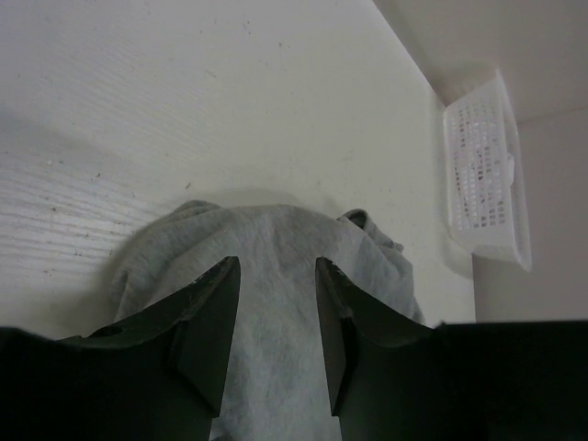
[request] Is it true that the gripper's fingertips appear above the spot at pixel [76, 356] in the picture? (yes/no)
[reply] Yes
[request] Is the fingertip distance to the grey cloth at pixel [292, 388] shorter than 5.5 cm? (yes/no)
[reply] No
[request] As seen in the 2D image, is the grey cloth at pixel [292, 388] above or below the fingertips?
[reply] Below
